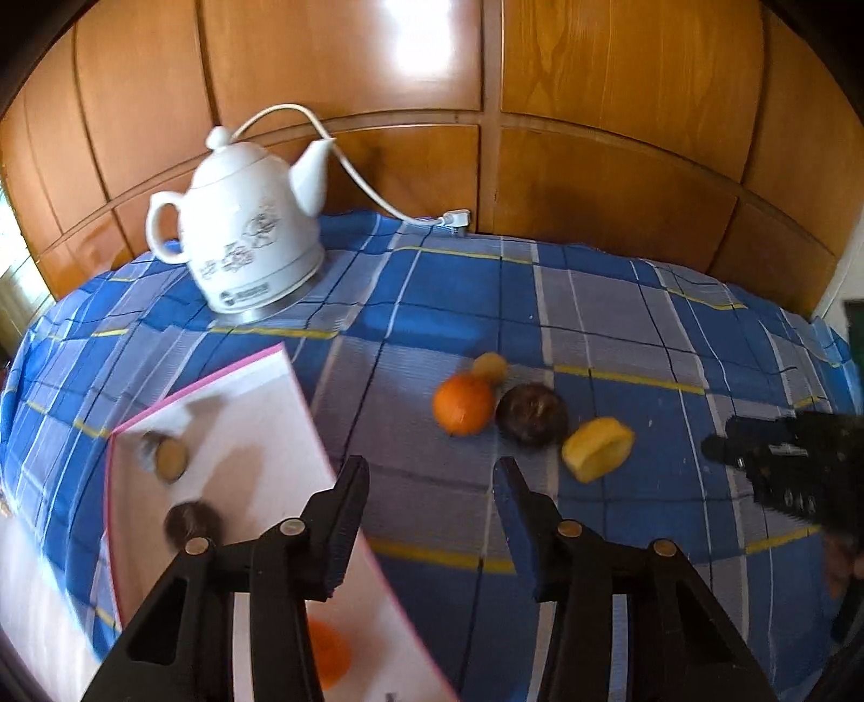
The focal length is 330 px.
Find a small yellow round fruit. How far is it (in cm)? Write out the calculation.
Location: (490, 366)
Edges: (476, 359), (506, 376)
Apparent size = sqrt((506 - 476)^2 + (376 - 359)^2) = 34 px
Physical size ≈ 2.5 cm
Distance from the camera = focal length * physical size / apparent size = 330 * 2.5 / 34 = 24.3 cm
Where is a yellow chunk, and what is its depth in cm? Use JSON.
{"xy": [598, 447], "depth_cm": 18.6}
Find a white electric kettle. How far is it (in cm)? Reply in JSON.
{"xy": [250, 247], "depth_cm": 24.9}
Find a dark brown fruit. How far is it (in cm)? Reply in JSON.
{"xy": [532, 413], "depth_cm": 20.2}
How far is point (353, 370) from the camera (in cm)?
25.0
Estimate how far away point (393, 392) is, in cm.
23.8
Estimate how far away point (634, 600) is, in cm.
5.4
